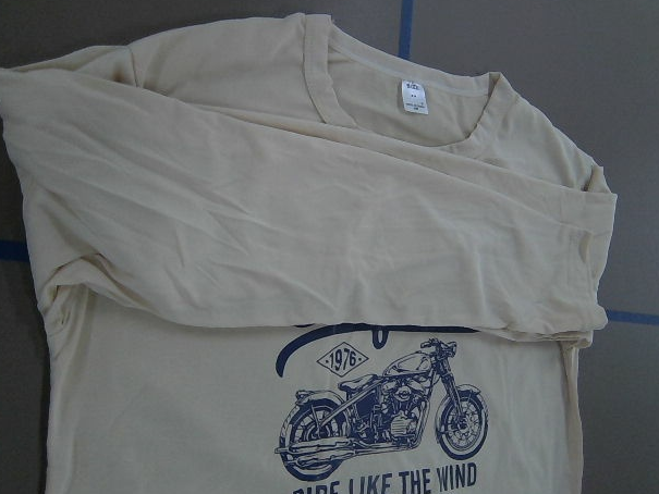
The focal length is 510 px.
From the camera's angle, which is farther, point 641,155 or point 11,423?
point 641,155

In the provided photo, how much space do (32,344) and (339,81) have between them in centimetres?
24.6

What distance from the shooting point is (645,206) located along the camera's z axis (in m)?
0.51

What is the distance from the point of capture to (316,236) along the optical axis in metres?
0.33

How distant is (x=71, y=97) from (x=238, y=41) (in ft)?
0.34

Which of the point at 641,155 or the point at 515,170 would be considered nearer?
the point at 515,170

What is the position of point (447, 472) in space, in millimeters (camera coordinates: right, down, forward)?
(86, 166, 371)

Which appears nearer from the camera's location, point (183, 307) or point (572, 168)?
point (183, 307)

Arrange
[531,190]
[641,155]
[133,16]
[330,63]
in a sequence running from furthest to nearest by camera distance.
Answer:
[641,155] → [531,190] → [330,63] → [133,16]

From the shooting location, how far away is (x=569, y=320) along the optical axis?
0.41 m

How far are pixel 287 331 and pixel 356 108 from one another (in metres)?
0.16

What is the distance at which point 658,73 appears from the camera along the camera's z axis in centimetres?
54.0

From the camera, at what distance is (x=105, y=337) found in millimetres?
270

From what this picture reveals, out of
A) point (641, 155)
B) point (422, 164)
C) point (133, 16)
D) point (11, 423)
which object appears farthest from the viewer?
point (641, 155)

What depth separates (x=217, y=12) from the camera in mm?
313

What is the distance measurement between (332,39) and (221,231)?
0.521 ft

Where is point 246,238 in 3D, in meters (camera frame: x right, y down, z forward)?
(-0.050, -0.005, 0.304)

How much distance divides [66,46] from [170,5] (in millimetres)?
64

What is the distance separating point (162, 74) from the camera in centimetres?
29.2

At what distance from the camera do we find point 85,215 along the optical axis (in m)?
0.26

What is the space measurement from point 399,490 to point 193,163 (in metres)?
0.26

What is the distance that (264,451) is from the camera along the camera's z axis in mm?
308

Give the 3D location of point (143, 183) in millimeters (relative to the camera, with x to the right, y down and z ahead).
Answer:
(-102, -35, 278)
